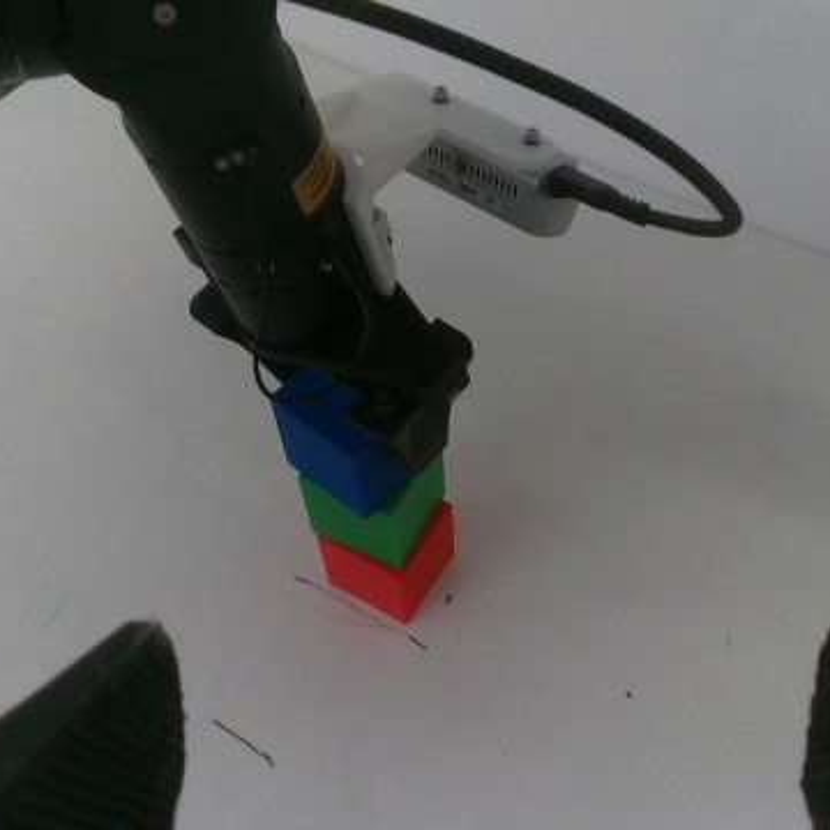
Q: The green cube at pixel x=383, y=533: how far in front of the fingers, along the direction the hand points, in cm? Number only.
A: 33.0
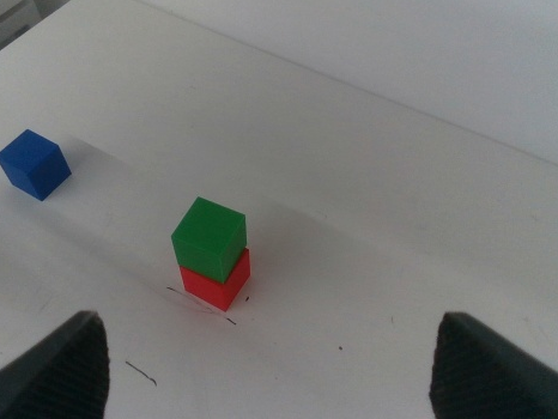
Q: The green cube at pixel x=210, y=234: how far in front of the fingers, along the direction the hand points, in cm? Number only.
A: 33.4
